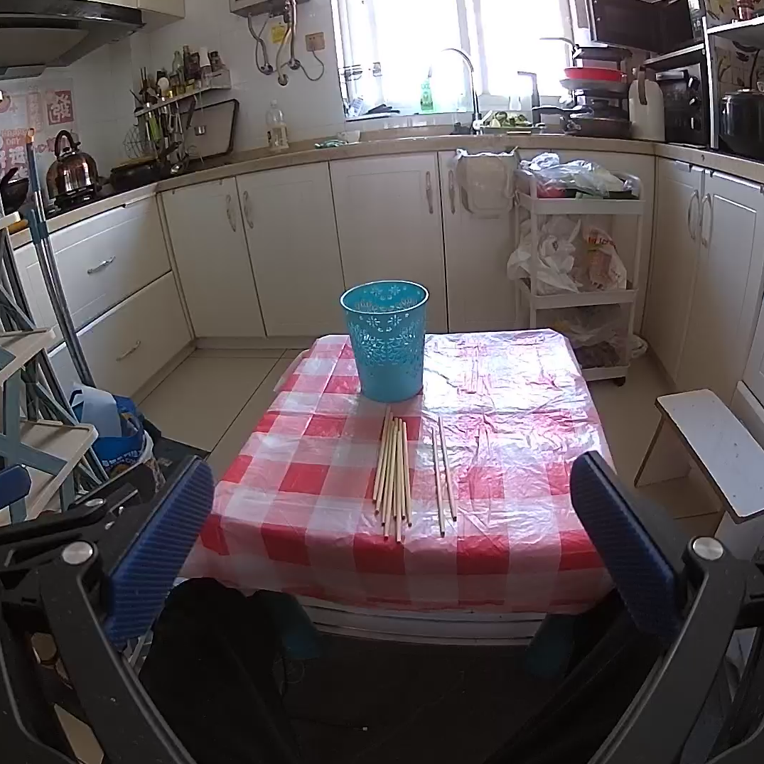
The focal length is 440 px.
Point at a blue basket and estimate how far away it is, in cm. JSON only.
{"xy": [398, 345], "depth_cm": 63.5}
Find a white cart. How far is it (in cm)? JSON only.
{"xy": [529, 203], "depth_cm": 113.4}
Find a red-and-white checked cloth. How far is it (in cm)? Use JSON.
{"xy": [291, 524], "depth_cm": 46.3}
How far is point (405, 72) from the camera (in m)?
1.746
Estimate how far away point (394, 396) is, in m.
0.682
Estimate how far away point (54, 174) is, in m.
1.267
